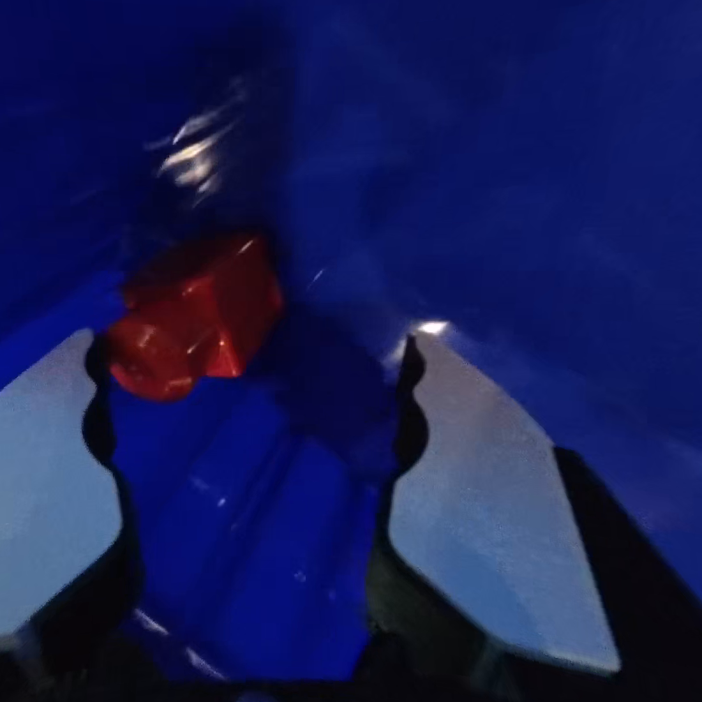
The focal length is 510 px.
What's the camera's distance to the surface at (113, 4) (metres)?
It's about 0.084 m away.
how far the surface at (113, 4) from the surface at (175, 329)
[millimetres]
Roughly 67 mm in a straight line.
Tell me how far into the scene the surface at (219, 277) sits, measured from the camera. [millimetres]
Close to 135 mm.
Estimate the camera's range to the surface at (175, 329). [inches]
Maybe 4.8 in.
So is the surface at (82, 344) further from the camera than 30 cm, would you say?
No.
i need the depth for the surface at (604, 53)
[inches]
About 4.8 in.
